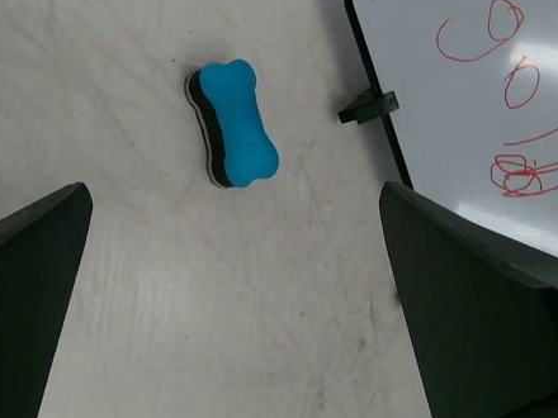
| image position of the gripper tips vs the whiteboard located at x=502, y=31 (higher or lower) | lower |
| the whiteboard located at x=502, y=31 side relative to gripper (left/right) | right |
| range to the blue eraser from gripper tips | 13.5 centimeters |
